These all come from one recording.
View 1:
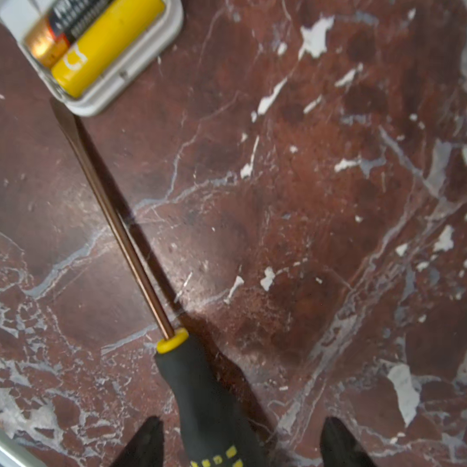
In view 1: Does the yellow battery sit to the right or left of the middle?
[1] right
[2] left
2
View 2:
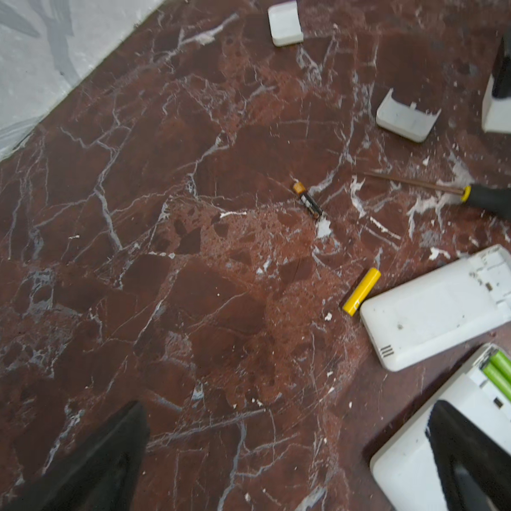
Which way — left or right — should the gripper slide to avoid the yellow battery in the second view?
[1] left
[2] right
1
